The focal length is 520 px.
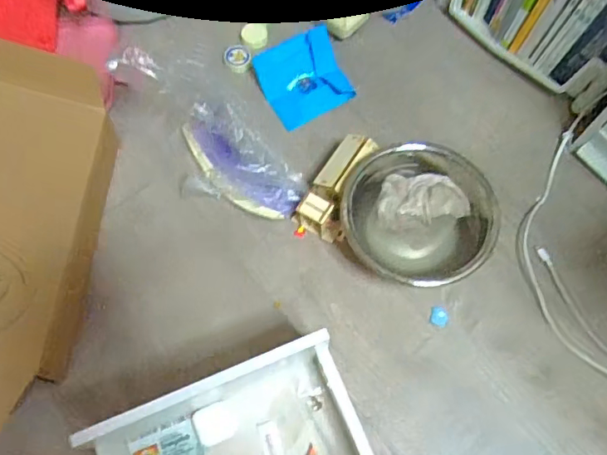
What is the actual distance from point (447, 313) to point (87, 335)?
0.470 m

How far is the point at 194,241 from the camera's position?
0.736m

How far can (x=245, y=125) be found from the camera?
2.184ft

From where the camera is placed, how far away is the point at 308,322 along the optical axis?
27.14 inches

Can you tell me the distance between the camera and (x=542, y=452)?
633 mm

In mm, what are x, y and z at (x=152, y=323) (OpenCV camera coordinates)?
(-199, 126, 686)

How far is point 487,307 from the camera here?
69.8cm

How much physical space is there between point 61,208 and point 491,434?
1.995ft

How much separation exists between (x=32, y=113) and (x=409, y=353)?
1.885 ft

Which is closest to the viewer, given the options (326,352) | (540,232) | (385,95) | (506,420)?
(326,352)

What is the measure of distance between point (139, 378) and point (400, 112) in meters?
0.551

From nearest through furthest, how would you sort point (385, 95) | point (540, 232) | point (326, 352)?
point (326, 352)
point (540, 232)
point (385, 95)

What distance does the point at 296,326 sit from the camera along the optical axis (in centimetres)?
68.6

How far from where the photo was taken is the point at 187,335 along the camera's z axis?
0.684m

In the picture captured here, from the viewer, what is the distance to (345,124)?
82.0 cm

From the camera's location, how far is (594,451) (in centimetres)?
62.7

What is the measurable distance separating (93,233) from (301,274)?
0.290m

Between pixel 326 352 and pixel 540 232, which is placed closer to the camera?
pixel 326 352

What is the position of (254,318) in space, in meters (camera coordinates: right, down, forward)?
(-0.065, 0.121, 0.692)

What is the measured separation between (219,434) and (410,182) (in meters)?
0.407

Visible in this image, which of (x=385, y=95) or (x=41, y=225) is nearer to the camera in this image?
(x=41, y=225)

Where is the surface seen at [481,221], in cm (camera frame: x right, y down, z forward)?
(23.4, -0.8, 68.6)

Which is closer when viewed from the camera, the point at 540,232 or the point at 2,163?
the point at 2,163
